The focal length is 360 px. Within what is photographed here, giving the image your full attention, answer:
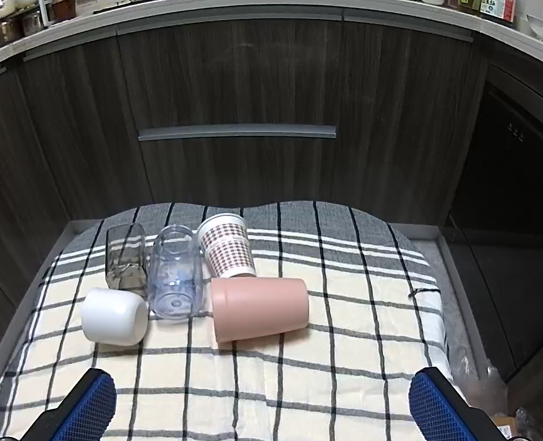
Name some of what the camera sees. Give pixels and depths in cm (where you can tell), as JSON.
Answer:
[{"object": "short white cup", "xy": [114, 316], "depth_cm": 35.6}, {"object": "smoky transparent glass", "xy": [126, 257]}, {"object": "pink plastic cup", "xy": [260, 309], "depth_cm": 36.7}]

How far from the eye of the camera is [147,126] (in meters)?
0.991

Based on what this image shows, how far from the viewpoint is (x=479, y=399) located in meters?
0.625

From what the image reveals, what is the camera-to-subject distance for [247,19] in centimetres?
79.2

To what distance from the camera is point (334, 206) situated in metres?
0.594

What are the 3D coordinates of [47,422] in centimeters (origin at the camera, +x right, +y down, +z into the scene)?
(-5.9, 5.1, 6.8)

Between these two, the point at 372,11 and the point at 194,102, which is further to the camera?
the point at 194,102

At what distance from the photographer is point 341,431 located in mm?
306

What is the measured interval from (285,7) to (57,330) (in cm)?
83.2

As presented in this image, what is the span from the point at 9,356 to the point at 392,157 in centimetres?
133.5

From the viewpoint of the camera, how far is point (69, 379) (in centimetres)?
34.4

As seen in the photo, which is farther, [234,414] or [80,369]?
[80,369]

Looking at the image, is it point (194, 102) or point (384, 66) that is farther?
point (194, 102)

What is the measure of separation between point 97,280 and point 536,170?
850 millimetres

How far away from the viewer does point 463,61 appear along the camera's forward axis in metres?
0.796

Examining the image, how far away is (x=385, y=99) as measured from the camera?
0.903 meters

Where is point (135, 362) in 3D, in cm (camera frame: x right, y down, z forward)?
(-16.0, 16.3, 37.0)

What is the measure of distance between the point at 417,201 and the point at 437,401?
3.651ft
